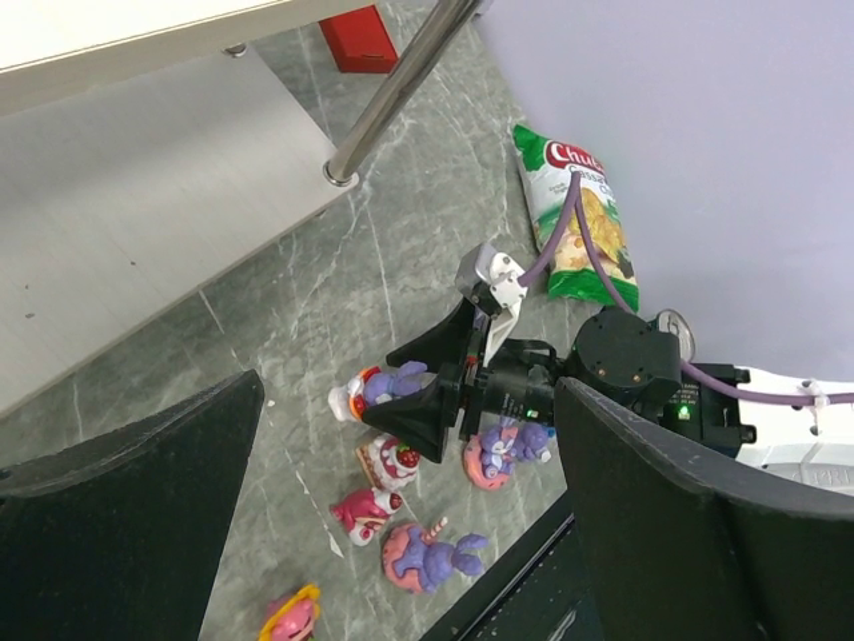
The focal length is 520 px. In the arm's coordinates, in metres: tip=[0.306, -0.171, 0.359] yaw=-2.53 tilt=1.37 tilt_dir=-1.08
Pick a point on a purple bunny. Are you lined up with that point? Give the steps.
Purple bunny: pixel (434, 561)
Going straight down, the gripper lands at: (195, 504)
Gap right in the image ≈ 0.200 m
Gap up in the image ≈ -0.037 m
Image right, in the arm's axes = (cos(yaw), sin(yaw)) = (cos(-2.53), sin(-2.53)) = (-0.819, -0.574)
Image up, in the arm's axes = (-sin(yaw), cos(yaw)) = (0.574, -0.819)
Move = gap right * image right + gap up * image up = 0.200 * (-0.819, -0.574) + (-0.037) * (0.574, -0.819) = (-0.185, -0.084) m
New position = tip + move = (0.306, -0.171) + (-0.185, -0.084) = (0.121, -0.255) m
Distance to move = sqrt((-0.185)^2 + (-0.084)^2) = 0.203 m
Lined up (within 0.02 m)? 0.203 >= 0.02, so no
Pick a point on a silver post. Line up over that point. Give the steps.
Silver post: pixel (360, 136)
Going straight down, the gripper lands at: (195, 504)
Gap right in the image ≈ 0.057 m
Gap up in the image ≈ 0.301 m
Image right, in the arm's axes = (cos(yaw), sin(yaw)) = (cos(-2.53), sin(-2.53)) = (-0.819, -0.574)
Image up, in the arm's axes = (-sin(yaw), cos(yaw)) = (0.574, -0.819)
Move = gap right * image right + gap up * image up = 0.057 * (-0.819, -0.574) + 0.301 * (0.574, -0.819) = (0.126, -0.279) m
New position = tip + move = (0.306, -0.171) + (0.126, -0.279) = (0.432, -0.450) m
Distance to move = sqrt(0.126^2 + (-0.279)^2) = 0.306 m
Lined up already (within 0.02 m)? 0.306 >= 0.02, so no
